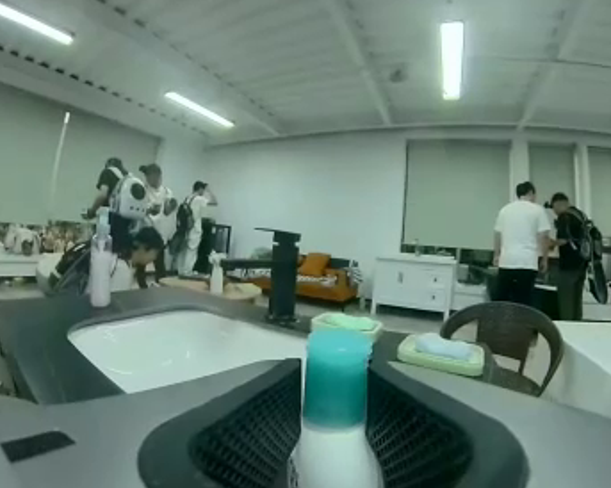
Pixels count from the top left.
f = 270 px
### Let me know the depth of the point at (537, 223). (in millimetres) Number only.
2058

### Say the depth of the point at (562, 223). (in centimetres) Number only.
203.9

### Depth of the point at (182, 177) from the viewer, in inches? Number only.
195.2

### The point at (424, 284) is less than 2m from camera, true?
No

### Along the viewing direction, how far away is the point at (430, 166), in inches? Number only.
143.2

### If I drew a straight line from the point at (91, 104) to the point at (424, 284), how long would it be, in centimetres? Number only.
541.5

